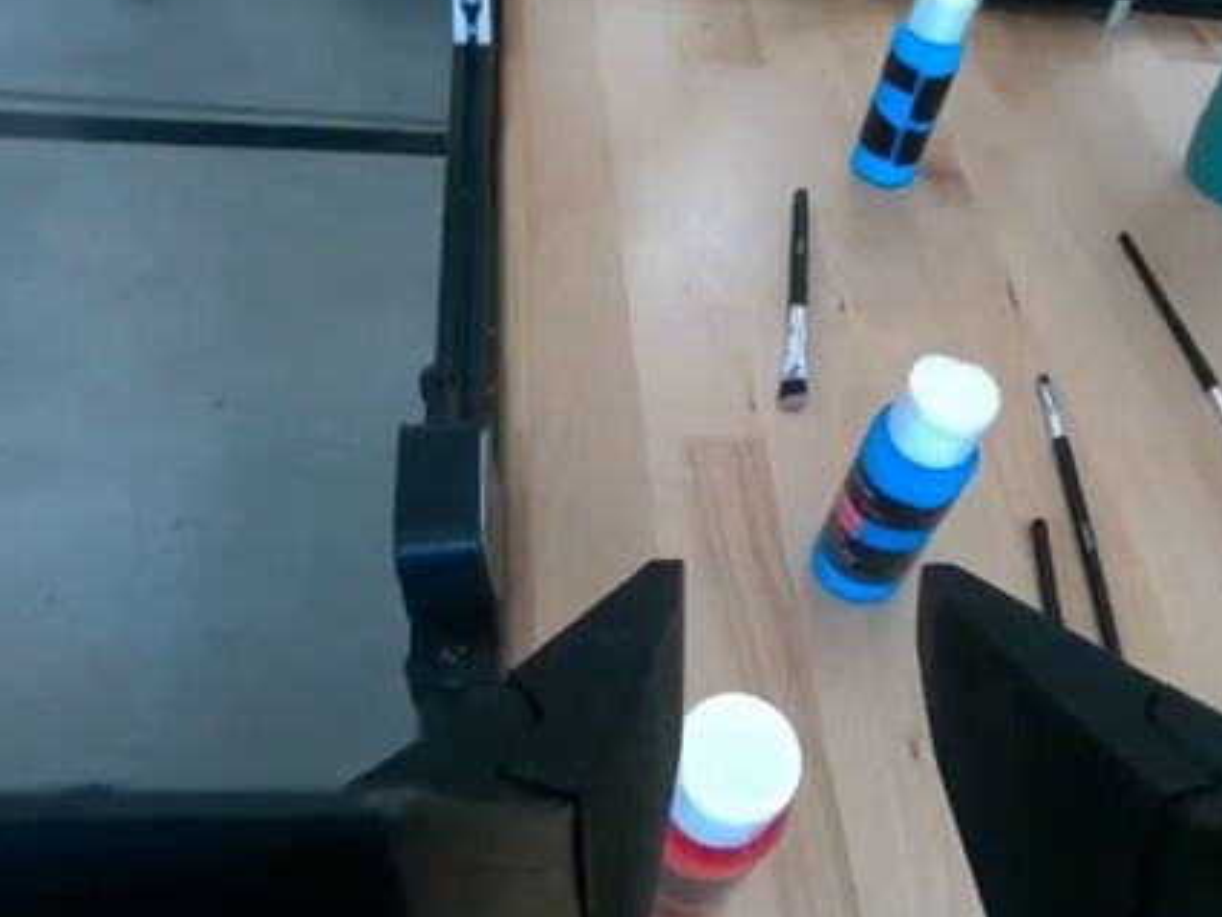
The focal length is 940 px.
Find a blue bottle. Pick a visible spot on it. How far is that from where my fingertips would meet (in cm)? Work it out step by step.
Where the fingertips would meet: pixel (816, 603), depth ≈ 10.9 cm
Blue bottle: pixel (917, 454), depth ≈ 27.0 cm
Ahead = object depth - fingertip depth = 27.0 - 10.9 = 16.1 cm
Right of the fingertips ≈ 4.5 cm
Down from the fingertips ≈ -1.5 cm
Distance = √(ahead² + right² + down²) = √(16.1² + 4.5² + (-1.5)²) = 16.8 cm
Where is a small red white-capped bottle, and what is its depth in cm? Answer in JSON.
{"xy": [739, 751], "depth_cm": 18.9}
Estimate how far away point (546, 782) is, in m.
0.060
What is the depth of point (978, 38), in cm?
59.0
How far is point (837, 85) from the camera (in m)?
0.530
